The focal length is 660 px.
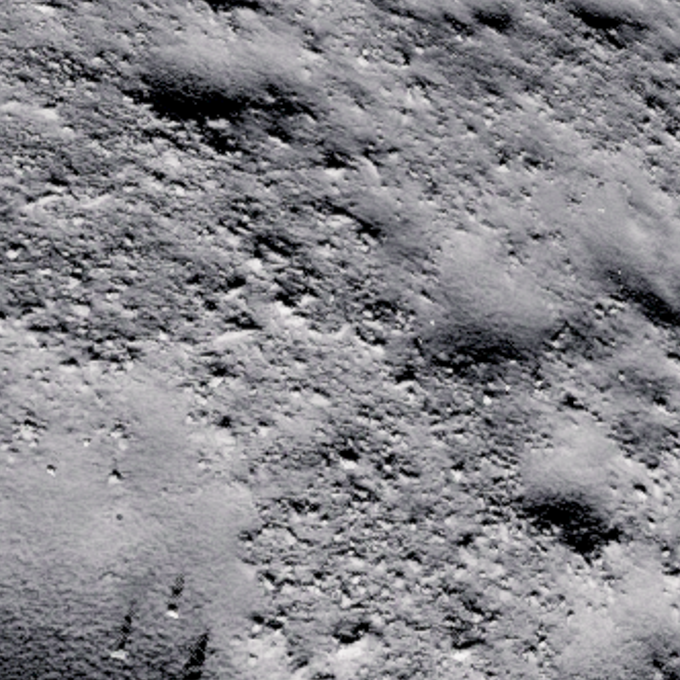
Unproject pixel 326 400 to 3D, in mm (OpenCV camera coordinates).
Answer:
(-42, 315, 3506)

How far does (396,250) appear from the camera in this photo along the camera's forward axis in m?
4.03

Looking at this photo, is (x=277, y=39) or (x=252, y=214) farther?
(x=277, y=39)

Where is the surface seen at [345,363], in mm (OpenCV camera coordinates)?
(55, 127, 3622)

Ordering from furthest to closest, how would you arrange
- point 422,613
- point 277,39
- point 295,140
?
point 277,39 → point 295,140 → point 422,613

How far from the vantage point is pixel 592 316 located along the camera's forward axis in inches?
171

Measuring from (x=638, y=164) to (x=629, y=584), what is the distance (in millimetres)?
3416

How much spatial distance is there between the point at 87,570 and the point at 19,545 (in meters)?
0.27

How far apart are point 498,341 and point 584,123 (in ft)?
7.81

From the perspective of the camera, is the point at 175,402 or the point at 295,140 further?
the point at 295,140

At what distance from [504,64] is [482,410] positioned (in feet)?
9.93

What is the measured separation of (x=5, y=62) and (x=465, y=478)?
326 cm

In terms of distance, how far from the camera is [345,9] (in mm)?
4803

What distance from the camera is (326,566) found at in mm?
3176

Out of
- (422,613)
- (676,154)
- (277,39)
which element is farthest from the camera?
(676,154)

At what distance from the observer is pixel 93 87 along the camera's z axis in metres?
3.87

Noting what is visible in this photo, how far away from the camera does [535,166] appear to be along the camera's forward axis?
15.6 feet

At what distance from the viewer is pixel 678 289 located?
4724 millimetres

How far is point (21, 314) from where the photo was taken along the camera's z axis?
128 inches

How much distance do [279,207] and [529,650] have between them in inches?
109

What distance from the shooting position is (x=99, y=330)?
3.32 meters

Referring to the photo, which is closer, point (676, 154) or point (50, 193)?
point (50, 193)

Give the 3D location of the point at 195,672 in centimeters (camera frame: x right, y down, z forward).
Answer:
(-55, 135, 283)
